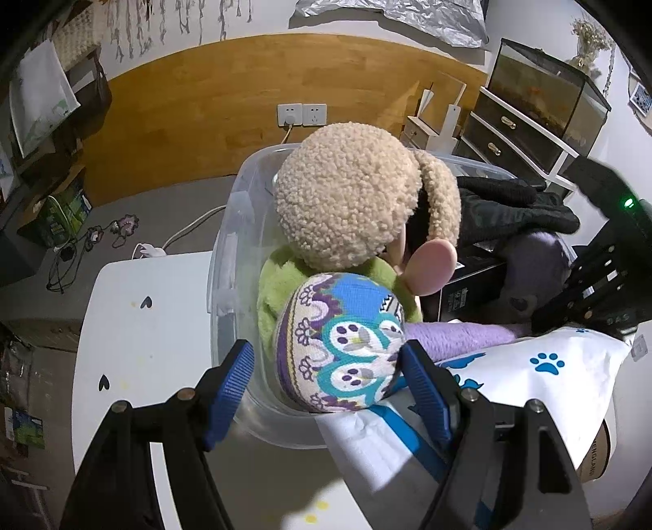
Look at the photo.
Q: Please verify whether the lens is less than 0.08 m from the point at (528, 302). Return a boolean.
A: False
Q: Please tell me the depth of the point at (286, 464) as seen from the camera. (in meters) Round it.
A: About 0.25 m.
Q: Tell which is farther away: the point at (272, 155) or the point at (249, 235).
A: The point at (272, 155).
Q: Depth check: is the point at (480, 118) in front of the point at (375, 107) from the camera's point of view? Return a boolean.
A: True
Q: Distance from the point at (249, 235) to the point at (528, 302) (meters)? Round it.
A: About 0.28 m.
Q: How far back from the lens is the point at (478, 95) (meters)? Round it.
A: About 0.52 m.
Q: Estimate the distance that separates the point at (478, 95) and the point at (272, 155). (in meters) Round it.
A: About 0.77 m.
